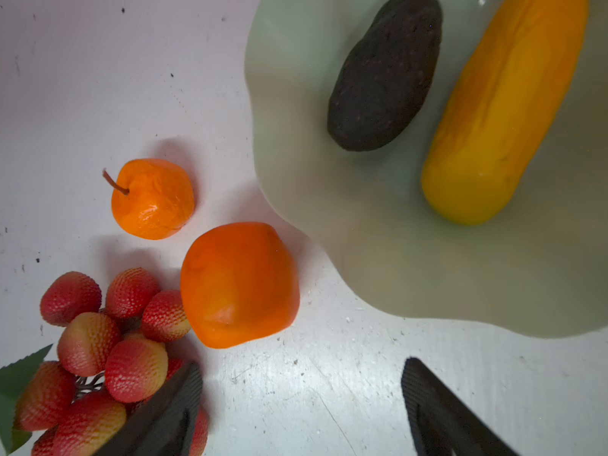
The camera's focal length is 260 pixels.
Who is nearer to the camera, the spot at (178,35) or the spot at (20,124)?
Answer: The spot at (178,35)
Camera-to-spot at (342,425) range in inches? Round it.
Answer: 7 inches
What distance is there between the spot at (157,188) and the spot at (178,35) in inches? Round it.
Answer: 5 inches
Camera-to-spot at (3,159) range in inches? Round it.
Answer: 11 inches
So is the spot at (5,309) further from the camera than 5 inches, would you say?
Answer: Yes
Quick sanity check: the spot at (290,75) more than 4.7 inches out from the camera?
Answer: Yes
what depth is the spot at (157,188) at
(Unit: inches) Round it.
Answer: 7 inches
